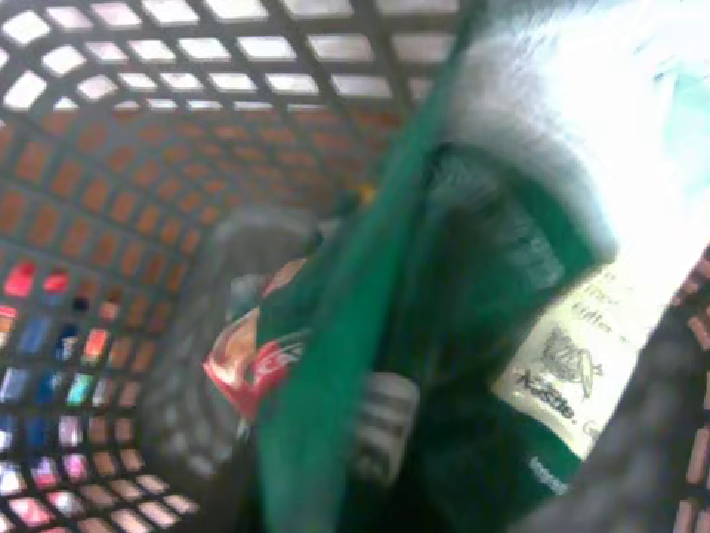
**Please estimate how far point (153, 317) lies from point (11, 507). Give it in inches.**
It's about 6.0 inches.

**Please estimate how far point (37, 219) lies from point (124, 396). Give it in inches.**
It's about 6.1 inches.

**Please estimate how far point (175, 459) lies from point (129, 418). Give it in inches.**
It's about 2.0 inches.

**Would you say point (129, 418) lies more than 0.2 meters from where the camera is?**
yes

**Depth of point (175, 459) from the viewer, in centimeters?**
35.8 centimeters, roughly.

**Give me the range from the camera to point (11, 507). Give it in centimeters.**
That's 26.6 centimeters.

